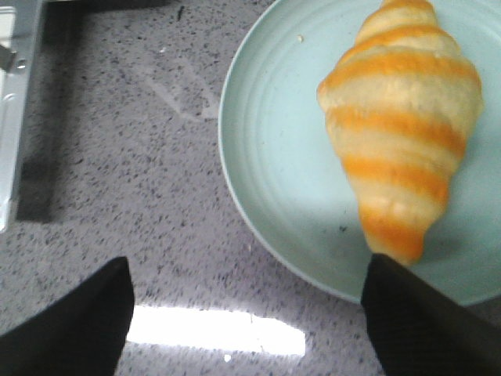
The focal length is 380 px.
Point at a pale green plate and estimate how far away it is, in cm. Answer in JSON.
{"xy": [294, 199], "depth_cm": 23.2}
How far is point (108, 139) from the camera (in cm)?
26.8
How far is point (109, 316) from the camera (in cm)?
9.7
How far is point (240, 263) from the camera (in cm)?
23.4
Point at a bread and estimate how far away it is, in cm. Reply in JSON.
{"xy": [401, 102], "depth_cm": 18.6}
